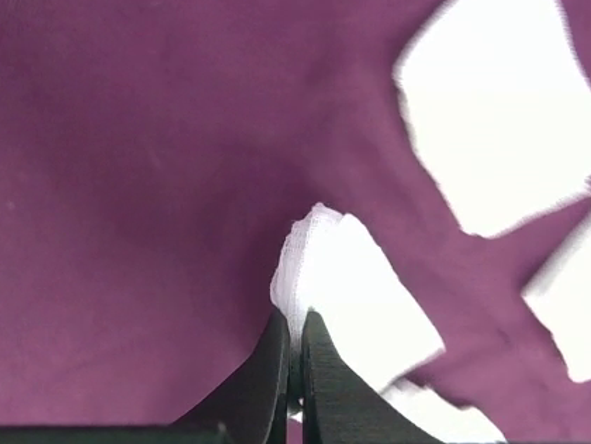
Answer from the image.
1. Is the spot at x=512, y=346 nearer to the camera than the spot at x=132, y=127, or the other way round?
the spot at x=132, y=127
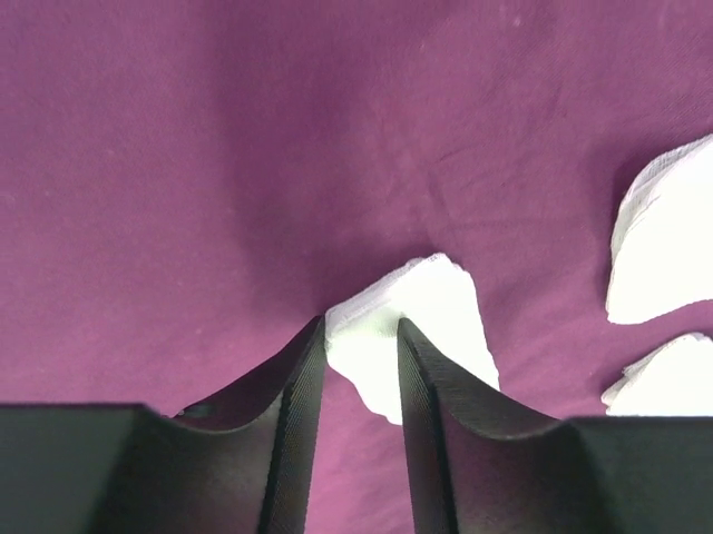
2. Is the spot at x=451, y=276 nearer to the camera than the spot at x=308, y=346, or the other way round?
the spot at x=308, y=346
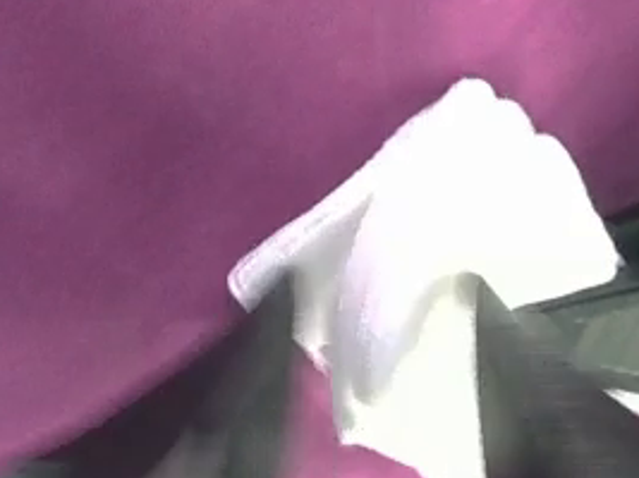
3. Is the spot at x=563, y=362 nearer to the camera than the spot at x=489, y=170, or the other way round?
the spot at x=563, y=362
